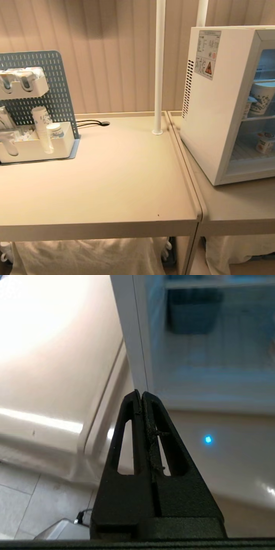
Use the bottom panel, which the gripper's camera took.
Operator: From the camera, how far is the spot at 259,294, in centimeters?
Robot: Estimated at 45.6 centimeters.
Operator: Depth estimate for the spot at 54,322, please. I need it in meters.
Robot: It's roughly 0.616 meters from the lens.
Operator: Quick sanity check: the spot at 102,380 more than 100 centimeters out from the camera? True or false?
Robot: false
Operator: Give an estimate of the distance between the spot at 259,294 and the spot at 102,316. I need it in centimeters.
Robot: The distance is about 33.5 centimeters.
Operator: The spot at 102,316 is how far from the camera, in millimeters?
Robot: The spot at 102,316 sits about 600 millimeters away.
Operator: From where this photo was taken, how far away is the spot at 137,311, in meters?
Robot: Roughly 0.263 meters from the viewpoint.
